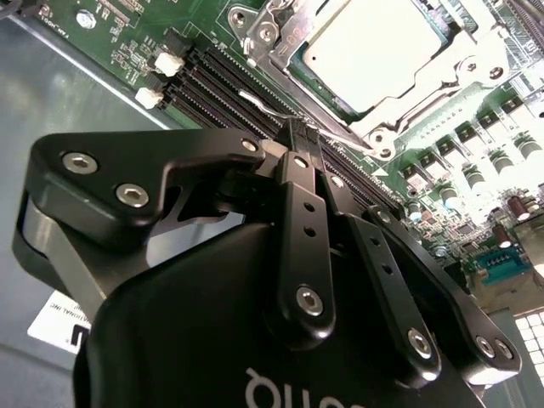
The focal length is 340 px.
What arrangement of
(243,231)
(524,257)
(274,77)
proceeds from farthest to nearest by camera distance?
(524,257), (274,77), (243,231)

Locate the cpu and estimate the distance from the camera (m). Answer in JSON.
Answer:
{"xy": [374, 51], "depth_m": 0.135}

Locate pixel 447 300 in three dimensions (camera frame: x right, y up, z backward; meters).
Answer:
(0.053, -0.029, -0.101)

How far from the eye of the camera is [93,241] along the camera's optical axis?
0.073 metres

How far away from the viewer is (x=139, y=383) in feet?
0.162

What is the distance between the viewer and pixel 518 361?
3.62 inches

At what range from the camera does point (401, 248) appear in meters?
0.115

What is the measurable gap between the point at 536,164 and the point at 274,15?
146mm

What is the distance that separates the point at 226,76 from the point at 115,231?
109 mm

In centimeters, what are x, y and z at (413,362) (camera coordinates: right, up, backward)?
(2.9, -3.3, -6.9)

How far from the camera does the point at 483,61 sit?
0.136 metres

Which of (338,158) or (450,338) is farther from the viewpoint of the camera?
(338,158)

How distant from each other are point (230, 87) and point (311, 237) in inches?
3.97

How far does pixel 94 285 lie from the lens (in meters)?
0.067

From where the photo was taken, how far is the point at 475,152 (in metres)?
0.159

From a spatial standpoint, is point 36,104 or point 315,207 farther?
point 36,104

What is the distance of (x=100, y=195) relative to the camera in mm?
70

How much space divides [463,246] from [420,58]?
12.9 cm
